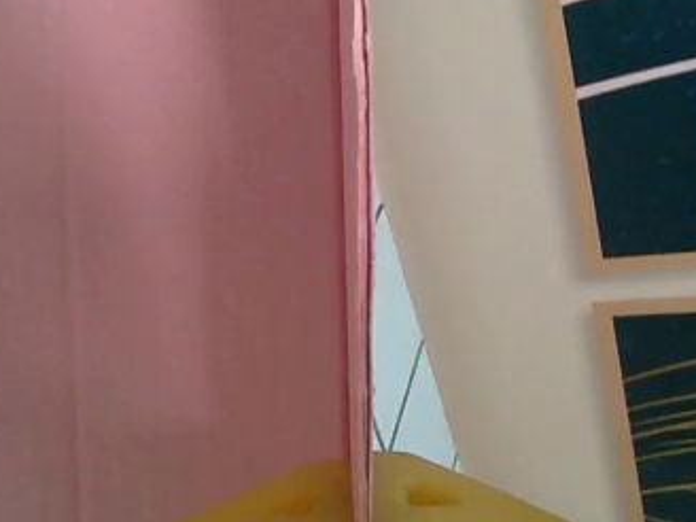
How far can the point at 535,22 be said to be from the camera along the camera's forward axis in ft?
1.411

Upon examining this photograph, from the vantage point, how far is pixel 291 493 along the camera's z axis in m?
0.083

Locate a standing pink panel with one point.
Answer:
[3,100]

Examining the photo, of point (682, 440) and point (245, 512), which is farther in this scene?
point (682, 440)

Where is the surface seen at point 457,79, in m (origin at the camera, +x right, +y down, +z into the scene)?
(0.060, -0.100, 0.458)

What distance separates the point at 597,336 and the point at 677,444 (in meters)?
0.103

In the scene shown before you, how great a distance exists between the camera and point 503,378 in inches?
22.50

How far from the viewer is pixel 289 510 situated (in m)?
0.080

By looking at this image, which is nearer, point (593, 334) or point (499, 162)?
point (499, 162)

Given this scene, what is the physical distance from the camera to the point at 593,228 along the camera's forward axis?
0.492m

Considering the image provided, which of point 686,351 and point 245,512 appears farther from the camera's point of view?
point 686,351

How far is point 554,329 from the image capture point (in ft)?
1.768

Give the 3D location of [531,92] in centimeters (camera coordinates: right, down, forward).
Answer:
(10.0, -9.2, 45.2)

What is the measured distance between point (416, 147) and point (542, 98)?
77mm

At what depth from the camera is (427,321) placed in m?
0.540

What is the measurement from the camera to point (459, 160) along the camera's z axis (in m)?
0.485

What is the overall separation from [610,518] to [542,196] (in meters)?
0.274

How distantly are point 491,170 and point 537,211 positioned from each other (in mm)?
38
